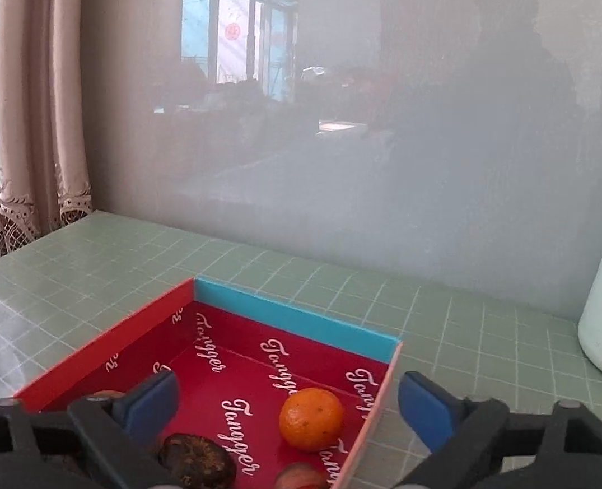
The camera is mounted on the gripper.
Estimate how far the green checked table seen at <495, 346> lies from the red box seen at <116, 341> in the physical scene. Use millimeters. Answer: 309 mm
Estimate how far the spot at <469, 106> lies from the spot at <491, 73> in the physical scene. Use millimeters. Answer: 45 mm
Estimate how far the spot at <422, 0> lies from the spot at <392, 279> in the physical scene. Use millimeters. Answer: 304 mm
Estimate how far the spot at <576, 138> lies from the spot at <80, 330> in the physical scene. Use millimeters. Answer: 505 mm
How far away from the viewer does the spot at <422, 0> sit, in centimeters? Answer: 37.1 cm
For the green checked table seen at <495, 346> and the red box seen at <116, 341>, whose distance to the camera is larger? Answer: the green checked table
